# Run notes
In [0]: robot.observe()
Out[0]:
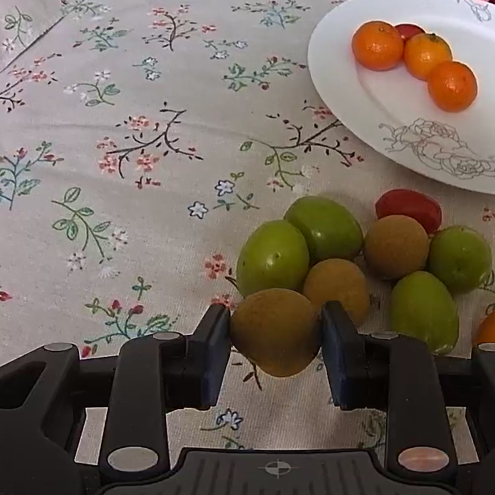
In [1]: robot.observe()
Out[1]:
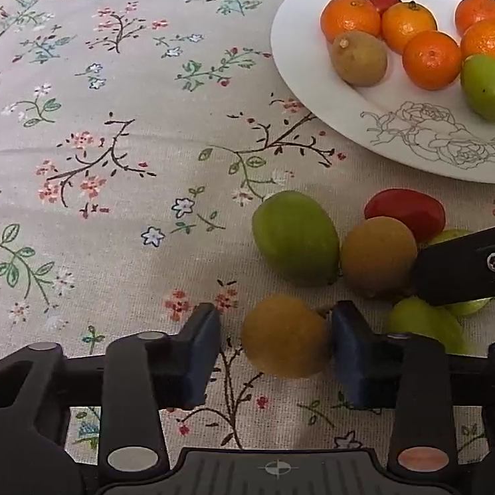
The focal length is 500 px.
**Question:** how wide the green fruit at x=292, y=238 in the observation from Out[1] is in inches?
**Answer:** 1.0 inches

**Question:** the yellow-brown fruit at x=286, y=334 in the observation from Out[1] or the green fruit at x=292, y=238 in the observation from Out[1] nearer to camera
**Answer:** The yellow-brown fruit

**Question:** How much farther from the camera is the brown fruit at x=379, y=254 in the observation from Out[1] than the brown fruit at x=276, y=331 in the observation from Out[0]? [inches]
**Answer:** 0.9 inches

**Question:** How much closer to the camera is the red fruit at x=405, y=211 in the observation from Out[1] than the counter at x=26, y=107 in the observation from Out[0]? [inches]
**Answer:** 3.6 inches

